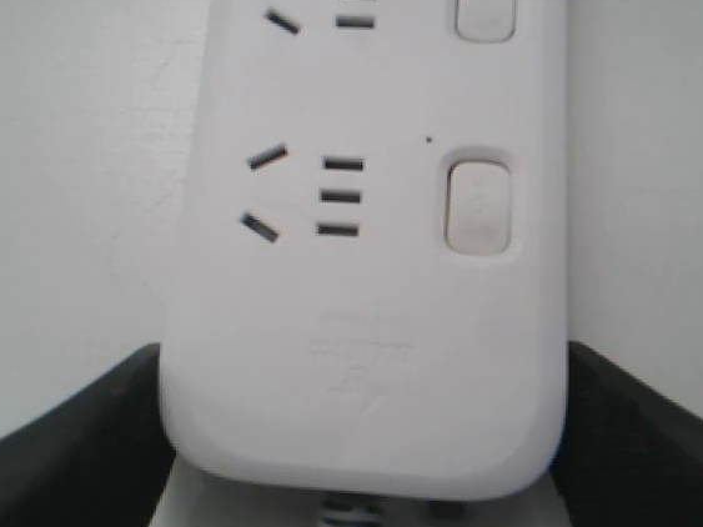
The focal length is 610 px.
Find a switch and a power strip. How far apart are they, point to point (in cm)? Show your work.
Switch: pixel (480, 189), depth ≈ 11.1 cm
Power strip: pixel (366, 339), depth ≈ 10.3 cm
Difference across the image ≈ 3.3 cm
Depth difference = 11.1 − 10.3 = 0.8 cm
Total distance = √(difference across the image² + depth difference²) = √(3.3² + 0.8²) = 3.4 cm
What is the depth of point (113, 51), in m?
0.154
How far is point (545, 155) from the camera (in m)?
0.112
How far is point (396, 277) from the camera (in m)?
0.105
